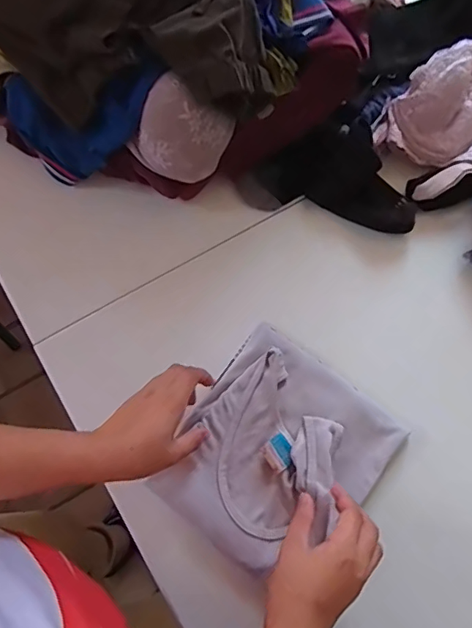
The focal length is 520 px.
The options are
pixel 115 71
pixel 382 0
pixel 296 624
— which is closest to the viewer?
pixel 296 624

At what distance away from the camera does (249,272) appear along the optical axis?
2.057 ft

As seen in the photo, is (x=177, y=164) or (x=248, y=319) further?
(x=248, y=319)

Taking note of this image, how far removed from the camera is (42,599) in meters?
0.339

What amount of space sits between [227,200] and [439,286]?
0.912 feet

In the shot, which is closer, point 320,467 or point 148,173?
point 320,467

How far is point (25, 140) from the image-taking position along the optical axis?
623mm

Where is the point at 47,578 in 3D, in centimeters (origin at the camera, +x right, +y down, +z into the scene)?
(-13.3, 18.7, 36.6)

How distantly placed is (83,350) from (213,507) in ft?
0.750

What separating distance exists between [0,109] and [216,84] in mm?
280

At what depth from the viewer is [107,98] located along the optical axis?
0.533 metres

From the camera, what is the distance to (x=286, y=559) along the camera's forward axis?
1.453 feet

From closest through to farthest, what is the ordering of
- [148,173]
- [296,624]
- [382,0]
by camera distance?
[296,624] → [148,173] → [382,0]

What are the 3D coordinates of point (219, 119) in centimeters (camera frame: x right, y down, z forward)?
(-1.8, -20.5, 54.3)

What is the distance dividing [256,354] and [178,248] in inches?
6.34

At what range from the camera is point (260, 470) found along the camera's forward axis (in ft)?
1.800

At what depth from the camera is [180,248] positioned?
62.2cm

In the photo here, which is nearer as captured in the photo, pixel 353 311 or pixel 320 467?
pixel 320 467

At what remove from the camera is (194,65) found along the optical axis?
20.23 inches

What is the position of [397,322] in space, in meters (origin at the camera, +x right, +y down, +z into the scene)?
(0.195, 0.010, 0.618)

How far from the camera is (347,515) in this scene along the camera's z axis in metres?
0.463

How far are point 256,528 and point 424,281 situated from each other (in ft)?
1.130

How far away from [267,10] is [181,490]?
1.657 feet
